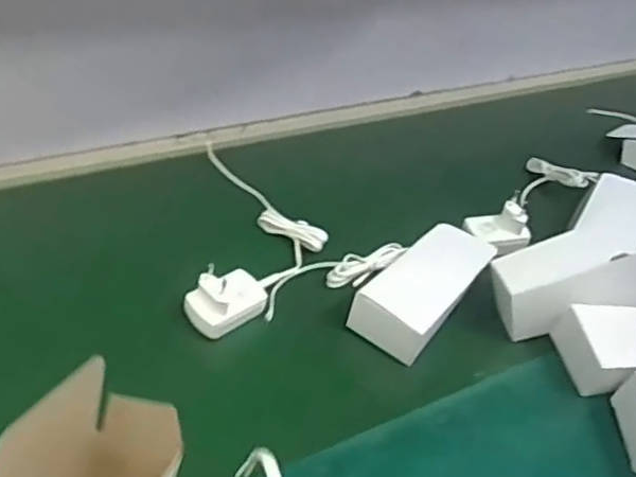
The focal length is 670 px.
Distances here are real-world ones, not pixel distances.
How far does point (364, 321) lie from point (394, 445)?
0.109 m

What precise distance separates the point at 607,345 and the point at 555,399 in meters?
0.060

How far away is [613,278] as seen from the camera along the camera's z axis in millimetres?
553

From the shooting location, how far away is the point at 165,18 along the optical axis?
799mm

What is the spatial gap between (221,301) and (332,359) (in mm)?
108

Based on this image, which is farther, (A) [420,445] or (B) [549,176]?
(B) [549,176]

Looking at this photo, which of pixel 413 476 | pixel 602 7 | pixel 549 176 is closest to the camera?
pixel 413 476

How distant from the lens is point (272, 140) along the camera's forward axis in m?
0.803

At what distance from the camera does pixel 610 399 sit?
0.536m

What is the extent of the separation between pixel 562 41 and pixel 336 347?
72.5 centimetres

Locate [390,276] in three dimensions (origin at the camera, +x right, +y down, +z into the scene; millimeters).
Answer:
(61, 32, 565)

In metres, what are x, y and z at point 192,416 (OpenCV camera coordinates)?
(-0.105, 0.148, 0.566)

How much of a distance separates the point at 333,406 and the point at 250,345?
8.9 centimetres

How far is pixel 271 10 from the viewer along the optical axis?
86.5cm

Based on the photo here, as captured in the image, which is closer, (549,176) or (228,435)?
(228,435)

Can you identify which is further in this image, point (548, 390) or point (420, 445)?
point (548, 390)

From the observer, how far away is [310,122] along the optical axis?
828 mm

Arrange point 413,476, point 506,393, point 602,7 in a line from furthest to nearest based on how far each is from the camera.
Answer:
point 602,7
point 506,393
point 413,476

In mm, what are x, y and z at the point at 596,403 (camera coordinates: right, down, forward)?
(224, 133, 538)

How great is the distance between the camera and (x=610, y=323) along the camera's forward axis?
54.8cm

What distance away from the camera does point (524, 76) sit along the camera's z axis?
1.048 metres

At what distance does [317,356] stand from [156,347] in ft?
0.464

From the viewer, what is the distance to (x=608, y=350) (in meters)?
0.523
